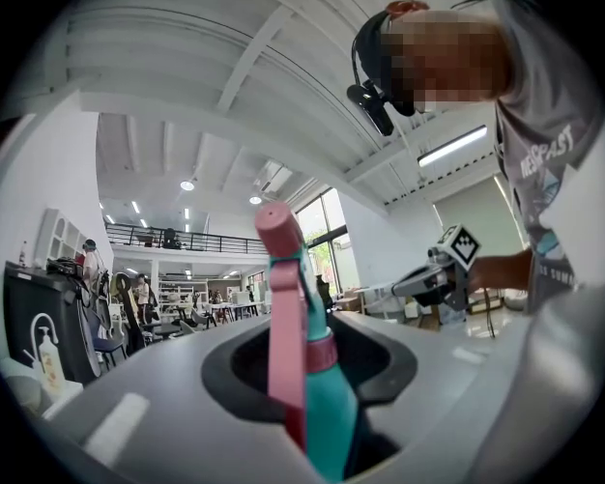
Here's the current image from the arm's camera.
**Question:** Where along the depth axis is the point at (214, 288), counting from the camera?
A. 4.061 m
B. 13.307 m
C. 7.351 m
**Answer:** C.

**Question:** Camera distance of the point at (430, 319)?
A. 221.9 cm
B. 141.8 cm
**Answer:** A.

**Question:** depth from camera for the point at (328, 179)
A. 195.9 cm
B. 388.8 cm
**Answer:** A.

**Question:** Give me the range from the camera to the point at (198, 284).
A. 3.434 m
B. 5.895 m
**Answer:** B.

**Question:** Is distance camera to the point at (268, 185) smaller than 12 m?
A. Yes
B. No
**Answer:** A.

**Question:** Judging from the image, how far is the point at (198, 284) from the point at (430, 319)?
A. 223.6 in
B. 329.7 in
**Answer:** B.

